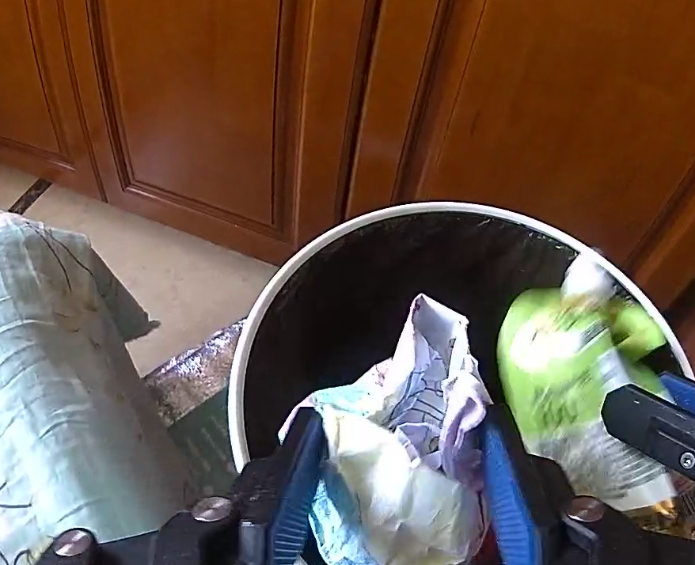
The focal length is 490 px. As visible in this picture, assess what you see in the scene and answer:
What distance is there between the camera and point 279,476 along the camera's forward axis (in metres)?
0.091

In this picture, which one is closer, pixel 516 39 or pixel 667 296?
pixel 516 39

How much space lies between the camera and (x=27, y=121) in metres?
0.734

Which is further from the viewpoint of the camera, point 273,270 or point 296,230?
point 273,270

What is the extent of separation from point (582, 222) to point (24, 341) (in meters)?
0.538

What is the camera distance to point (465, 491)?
0.111 metres

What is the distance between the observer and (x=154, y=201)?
76.8cm

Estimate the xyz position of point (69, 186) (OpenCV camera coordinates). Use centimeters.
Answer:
(-54.7, -18.8, 83.2)

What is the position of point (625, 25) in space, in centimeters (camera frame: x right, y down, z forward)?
(24.0, -23.2, 33.8)

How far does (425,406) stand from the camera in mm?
129

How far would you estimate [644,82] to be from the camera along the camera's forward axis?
14.51 inches

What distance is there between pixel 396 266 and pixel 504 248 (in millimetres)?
57

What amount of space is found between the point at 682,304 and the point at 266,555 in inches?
29.60

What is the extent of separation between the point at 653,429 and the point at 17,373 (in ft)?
0.810

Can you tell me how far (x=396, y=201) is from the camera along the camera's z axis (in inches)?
23.51

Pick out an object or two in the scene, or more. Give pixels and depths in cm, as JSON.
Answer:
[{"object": "crumpled paper wrapper", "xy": [405, 472], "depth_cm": 11.0}, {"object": "black liner", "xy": [263, 330], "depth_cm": 18.6}]

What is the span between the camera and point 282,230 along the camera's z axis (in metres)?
0.713
